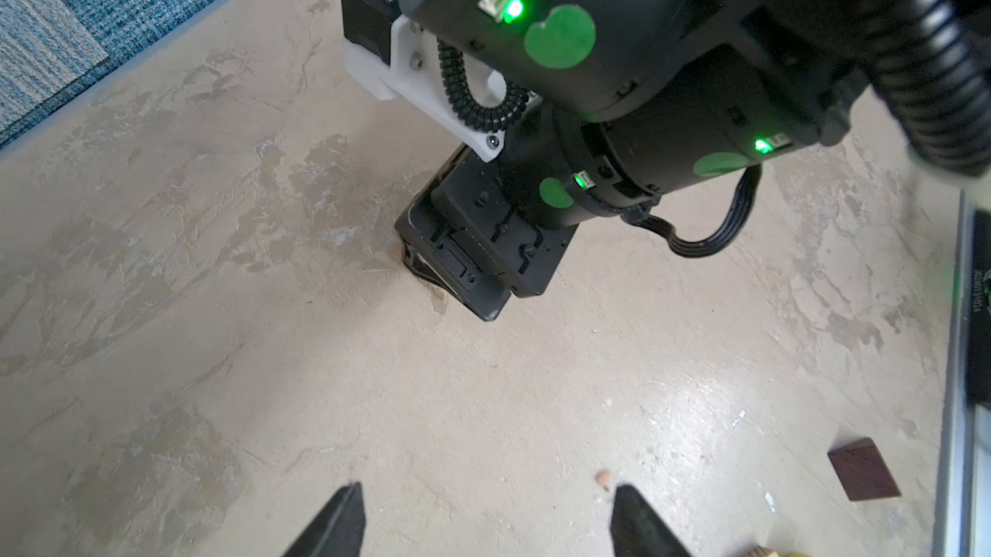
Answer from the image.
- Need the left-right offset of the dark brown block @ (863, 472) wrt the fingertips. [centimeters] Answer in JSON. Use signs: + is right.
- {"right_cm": 26}
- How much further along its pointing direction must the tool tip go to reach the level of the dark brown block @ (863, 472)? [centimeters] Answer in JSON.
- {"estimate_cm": 12}
